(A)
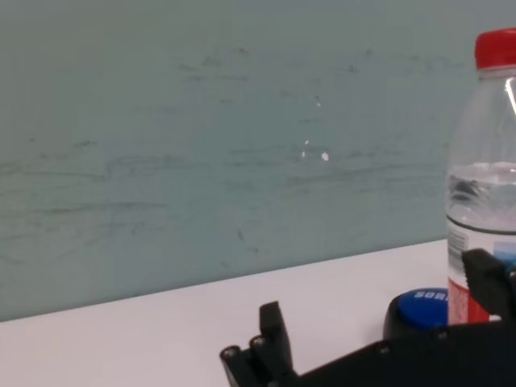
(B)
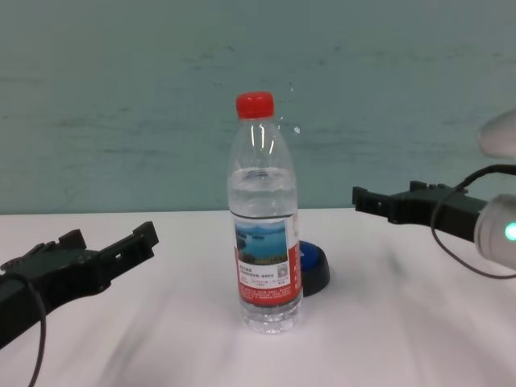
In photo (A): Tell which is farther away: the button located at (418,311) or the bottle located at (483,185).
the button
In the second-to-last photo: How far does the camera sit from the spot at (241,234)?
535 mm
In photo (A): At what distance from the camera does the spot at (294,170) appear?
538 mm
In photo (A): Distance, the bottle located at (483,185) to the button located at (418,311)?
143 mm
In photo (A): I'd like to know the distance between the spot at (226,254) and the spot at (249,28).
238 mm
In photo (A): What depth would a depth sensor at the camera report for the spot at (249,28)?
487 mm
